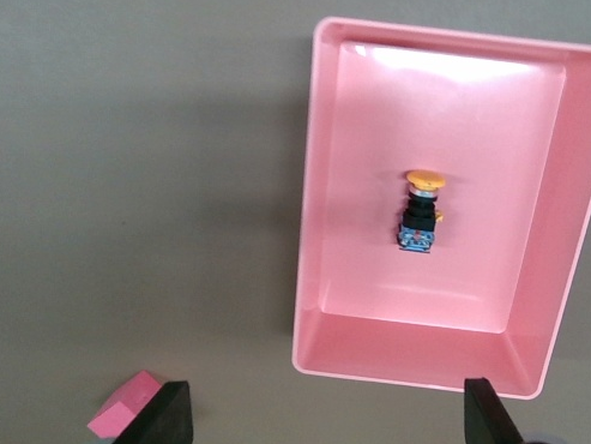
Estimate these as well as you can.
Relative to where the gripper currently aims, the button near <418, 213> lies 2.9in to the right and 1.2in up.
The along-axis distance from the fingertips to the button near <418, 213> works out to 12.0in.
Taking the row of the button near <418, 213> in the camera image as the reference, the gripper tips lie below it.
